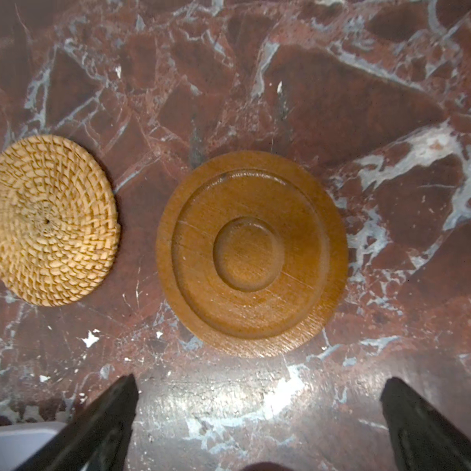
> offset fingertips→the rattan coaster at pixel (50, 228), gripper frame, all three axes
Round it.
left 13cm, up 1cm, forward 10cm
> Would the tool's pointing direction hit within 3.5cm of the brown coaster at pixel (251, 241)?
yep
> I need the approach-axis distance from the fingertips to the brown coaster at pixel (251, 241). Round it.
7cm
